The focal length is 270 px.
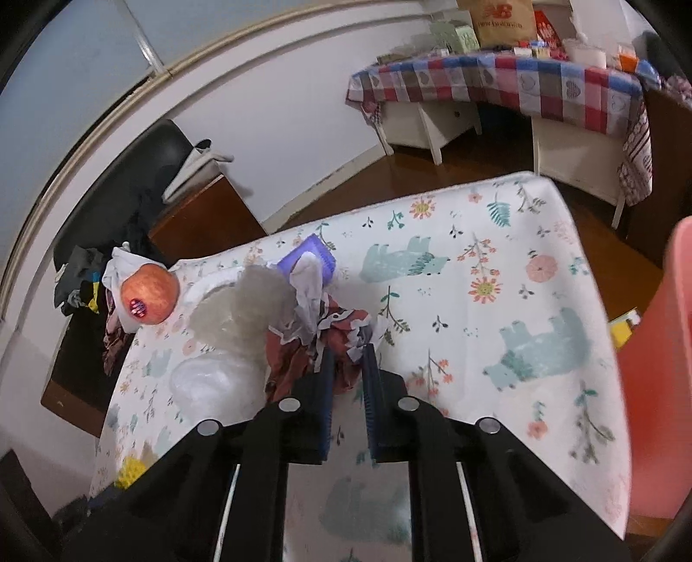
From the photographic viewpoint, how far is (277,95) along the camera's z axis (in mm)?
973

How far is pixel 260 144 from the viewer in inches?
42.07

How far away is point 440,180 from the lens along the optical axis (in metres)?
1.08

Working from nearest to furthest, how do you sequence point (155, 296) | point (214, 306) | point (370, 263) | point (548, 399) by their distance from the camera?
point (548, 399) < point (214, 306) < point (370, 263) < point (155, 296)

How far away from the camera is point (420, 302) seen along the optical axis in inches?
6.61

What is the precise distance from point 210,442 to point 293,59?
4.598 ft

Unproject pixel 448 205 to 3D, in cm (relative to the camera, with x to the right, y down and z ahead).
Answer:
(8.1, -6.4, 19.6)

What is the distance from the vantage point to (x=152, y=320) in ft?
0.90

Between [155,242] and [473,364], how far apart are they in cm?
50.5

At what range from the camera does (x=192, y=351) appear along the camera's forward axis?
229mm

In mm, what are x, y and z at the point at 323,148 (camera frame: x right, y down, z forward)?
(-125, -706, 1250)

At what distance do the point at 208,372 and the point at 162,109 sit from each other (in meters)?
1.15

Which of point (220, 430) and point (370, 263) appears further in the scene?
point (370, 263)

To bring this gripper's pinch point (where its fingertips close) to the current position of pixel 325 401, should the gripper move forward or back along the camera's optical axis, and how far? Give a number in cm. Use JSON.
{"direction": "back", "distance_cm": 4.6}

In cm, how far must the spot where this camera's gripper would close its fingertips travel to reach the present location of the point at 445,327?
6.2

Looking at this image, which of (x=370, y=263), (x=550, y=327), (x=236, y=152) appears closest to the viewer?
(x=550, y=327)

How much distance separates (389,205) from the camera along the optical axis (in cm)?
22.2

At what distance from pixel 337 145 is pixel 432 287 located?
133.7 cm

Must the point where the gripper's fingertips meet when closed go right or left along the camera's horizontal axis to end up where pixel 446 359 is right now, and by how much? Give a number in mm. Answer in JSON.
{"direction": "right", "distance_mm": 55}

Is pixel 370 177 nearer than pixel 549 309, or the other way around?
pixel 549 309

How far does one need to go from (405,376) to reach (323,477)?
0.248 ft

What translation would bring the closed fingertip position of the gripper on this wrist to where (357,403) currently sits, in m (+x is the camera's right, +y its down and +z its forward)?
(0.005, 0.032, 0.014)

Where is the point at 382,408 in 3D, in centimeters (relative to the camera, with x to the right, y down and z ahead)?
(1.1, 4.0, 7.9)

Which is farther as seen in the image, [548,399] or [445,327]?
[445,327]

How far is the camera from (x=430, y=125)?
103.0 cm

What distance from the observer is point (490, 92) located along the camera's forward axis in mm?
624

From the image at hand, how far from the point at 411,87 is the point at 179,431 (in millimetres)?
1262
